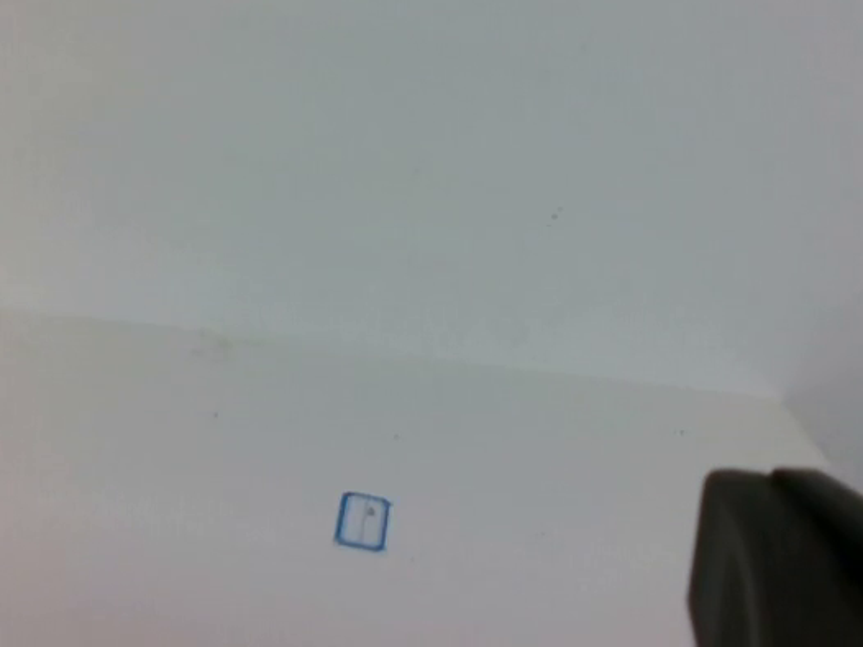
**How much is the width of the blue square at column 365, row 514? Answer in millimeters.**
23 mm.

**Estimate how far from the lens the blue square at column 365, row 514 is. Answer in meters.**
0.463 m.

